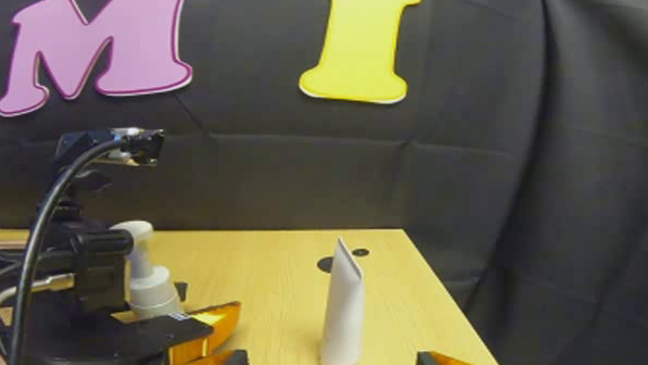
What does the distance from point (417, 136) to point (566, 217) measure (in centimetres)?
35.0

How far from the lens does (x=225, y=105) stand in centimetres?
46.9

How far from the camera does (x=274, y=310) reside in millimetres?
331

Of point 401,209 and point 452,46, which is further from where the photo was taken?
point 401,209

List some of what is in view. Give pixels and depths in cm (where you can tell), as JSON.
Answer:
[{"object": "pump bottle", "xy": [142, 273], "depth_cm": 22.8}, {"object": "white tube", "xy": [342, 311]}]

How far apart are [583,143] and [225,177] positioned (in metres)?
0.662

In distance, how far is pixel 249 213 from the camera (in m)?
0.558

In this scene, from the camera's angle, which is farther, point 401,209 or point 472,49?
point 401,209

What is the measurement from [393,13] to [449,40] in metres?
0.105

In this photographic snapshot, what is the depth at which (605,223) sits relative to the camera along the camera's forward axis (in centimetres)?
42.9

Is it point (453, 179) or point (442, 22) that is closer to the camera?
point (442, 22)

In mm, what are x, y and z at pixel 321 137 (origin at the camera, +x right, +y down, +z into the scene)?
(-4, -81, 513)

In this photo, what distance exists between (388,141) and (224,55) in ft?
0.990

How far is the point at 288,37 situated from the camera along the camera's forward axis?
433 millimetres

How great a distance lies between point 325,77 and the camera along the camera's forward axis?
1.540ft

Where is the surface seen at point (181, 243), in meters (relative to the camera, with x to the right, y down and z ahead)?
(-0.228, 0.101, 0.481)

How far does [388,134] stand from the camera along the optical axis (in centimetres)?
52.3

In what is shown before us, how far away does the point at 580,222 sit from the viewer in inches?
18.84
